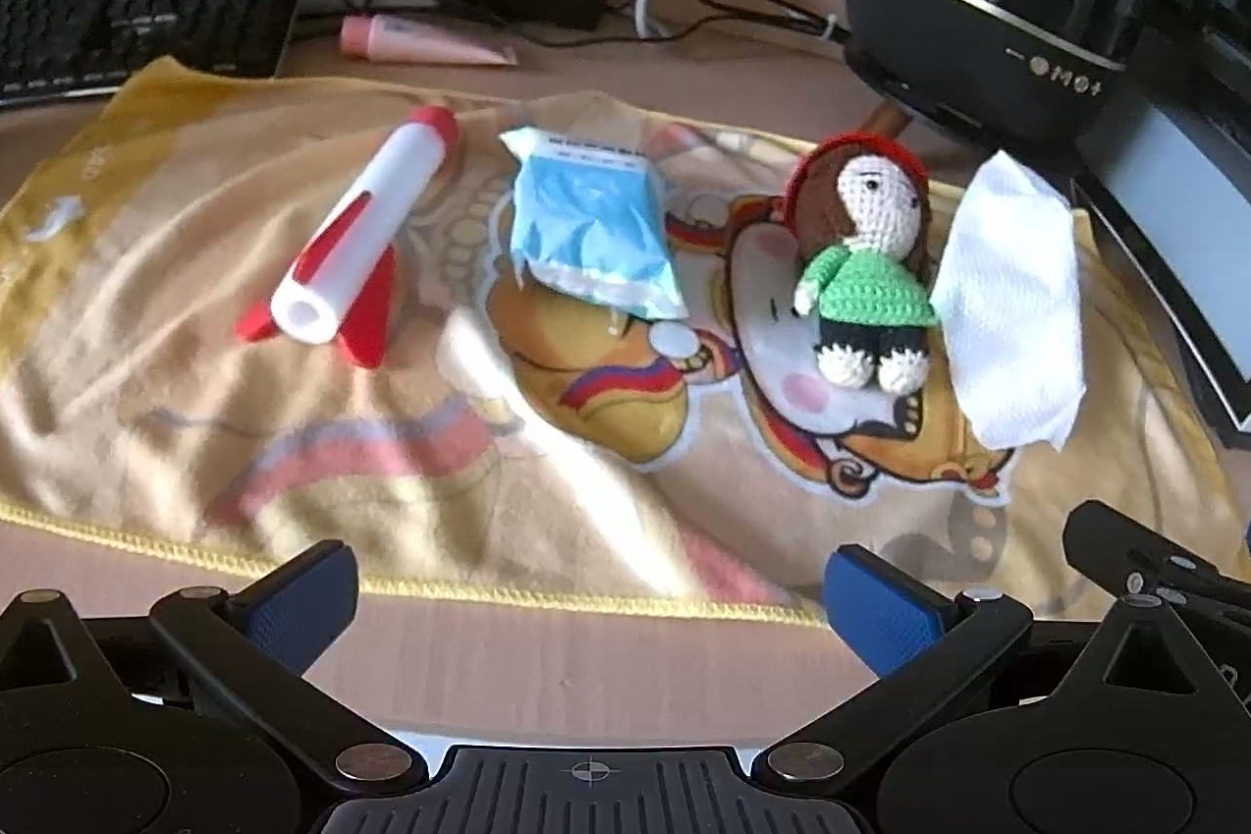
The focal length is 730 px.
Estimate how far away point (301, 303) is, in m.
0.260
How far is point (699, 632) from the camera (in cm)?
21.5
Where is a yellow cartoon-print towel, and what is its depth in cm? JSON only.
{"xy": [97, 332], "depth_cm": 25.5}
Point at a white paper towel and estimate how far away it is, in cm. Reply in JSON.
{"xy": [1015, 312], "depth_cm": 29.0}
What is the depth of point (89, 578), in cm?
18.8
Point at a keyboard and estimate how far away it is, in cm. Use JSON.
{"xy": [117, 27], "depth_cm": 38.0}
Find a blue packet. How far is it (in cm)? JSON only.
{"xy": [588, 224], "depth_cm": 28.6}
